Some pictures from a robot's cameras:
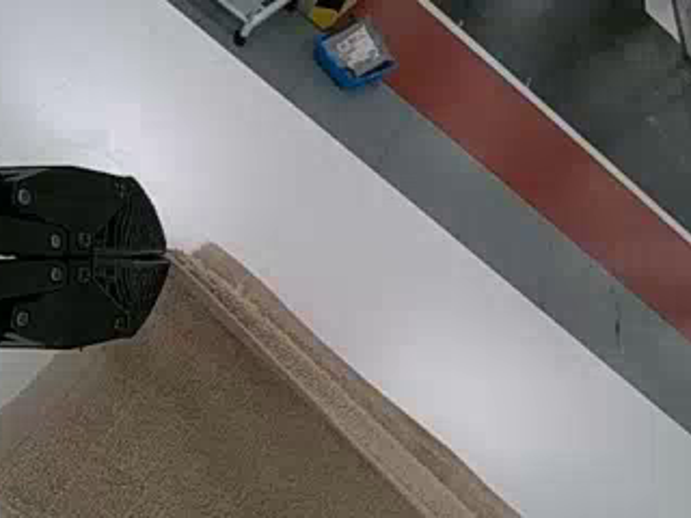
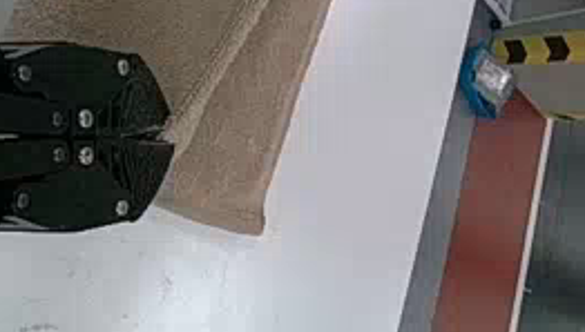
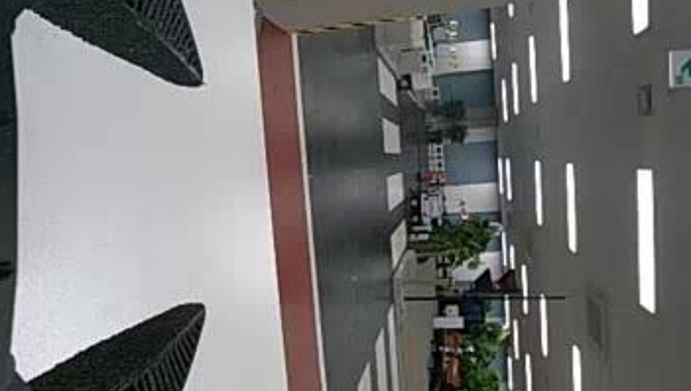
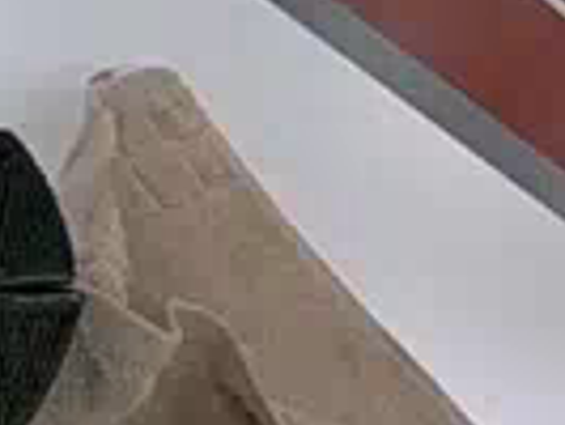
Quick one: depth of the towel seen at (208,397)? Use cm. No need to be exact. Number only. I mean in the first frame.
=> 25
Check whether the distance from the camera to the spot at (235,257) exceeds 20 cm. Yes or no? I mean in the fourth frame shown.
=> yes
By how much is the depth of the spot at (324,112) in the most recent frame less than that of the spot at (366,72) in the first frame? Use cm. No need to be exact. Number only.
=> 125
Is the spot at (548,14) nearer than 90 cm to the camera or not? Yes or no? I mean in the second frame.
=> no
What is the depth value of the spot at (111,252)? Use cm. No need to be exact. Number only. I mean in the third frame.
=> 34
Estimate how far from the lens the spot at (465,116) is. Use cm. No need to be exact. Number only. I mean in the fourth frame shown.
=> 230
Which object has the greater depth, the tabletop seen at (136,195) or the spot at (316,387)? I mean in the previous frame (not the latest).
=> spot at (316,387)
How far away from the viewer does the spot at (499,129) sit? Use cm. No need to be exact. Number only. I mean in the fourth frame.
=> 236
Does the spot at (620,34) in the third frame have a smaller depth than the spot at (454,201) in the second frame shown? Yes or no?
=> no
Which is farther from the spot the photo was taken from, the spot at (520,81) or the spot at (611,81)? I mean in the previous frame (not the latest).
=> spot at (520,81)
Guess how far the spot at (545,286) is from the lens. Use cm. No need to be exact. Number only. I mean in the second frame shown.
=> 292
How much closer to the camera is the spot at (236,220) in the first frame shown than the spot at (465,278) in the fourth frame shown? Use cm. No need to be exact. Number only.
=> 23
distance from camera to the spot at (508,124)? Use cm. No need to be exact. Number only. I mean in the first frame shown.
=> 237
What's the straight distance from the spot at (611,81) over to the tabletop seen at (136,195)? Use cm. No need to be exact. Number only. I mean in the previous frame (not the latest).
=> 499
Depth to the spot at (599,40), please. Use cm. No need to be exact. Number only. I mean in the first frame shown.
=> 386
